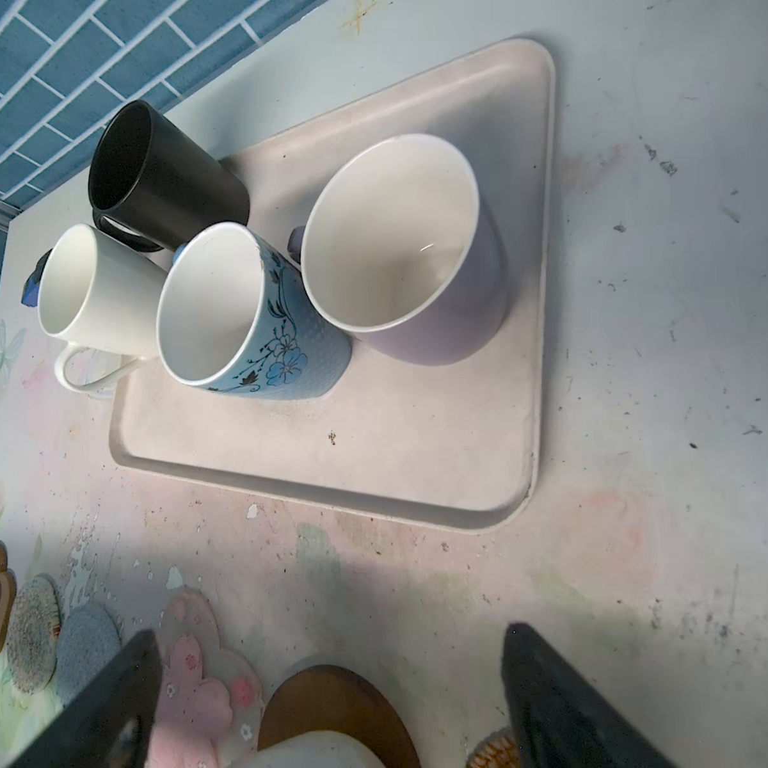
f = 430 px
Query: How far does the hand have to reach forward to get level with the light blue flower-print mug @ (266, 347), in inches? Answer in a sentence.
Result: The gripper's remaining advance to be level with the light blue flower-print mug @ (266, 347) is 5.6 in.
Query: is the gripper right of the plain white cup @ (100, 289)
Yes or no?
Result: Yes.
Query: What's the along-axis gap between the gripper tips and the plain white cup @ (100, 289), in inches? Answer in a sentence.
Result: Measured along the approach axis, the fingertips are short of the plain white cup @ (100, 289) by 9.6 in.
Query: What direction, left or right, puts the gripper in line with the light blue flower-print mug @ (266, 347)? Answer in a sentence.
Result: The side of the gripper that the light blue flower-print mug @ (266, 347) is on is the left.
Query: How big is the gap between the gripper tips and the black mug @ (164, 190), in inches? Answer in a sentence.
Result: Measured at the fingertips, my distance to the black mug @ (164, 190) is 12.4 in.
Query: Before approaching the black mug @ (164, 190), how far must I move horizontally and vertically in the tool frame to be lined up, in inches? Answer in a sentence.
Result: The alignment correction needed for the black mug @ (164, 190) in the gripper's frame is 4.5 in left and 2.9 in up.
